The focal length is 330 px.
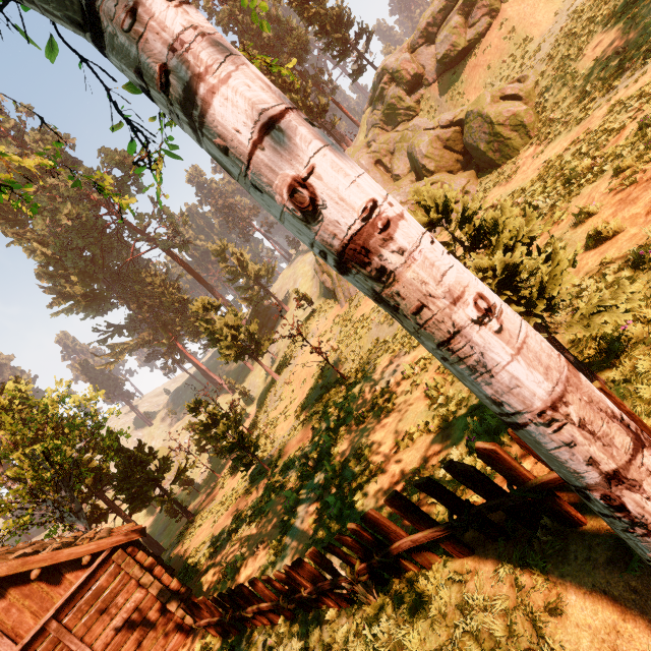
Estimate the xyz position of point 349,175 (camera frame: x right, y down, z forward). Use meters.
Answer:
(0.12, -0.78, 1.69)

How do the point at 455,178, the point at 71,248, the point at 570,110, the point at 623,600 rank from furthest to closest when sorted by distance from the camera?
the point at 71,248 → the point at 455,178 → the point at 570,110 → the point at 623,600

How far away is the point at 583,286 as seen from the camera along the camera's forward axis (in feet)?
21.1

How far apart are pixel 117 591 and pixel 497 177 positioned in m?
23.9

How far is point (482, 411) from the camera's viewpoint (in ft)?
22.1

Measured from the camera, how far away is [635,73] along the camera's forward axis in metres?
12.1

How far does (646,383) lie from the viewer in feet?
13.1

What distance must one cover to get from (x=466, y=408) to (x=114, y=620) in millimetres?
11931

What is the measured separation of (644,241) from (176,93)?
7.87 metres

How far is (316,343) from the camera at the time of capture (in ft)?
96.7

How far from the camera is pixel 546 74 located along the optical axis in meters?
17.8

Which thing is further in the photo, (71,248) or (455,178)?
(71,248)

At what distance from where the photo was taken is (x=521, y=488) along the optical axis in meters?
3.38

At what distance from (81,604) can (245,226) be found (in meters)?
74.5

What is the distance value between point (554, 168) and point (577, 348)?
10.8 meters

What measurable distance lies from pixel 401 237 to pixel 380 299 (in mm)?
372

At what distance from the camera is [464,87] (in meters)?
24.7

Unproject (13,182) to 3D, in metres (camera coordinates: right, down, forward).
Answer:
(-6.85, -3.14, 7.15)

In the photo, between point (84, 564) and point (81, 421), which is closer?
point (84, 564)

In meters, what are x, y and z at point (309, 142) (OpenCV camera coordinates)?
(-0.08, -0.93, 1.66)

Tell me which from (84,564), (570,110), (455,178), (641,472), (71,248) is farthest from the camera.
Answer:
(71,248)

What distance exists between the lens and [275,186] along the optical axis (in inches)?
67.5

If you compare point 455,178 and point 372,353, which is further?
point 455,178
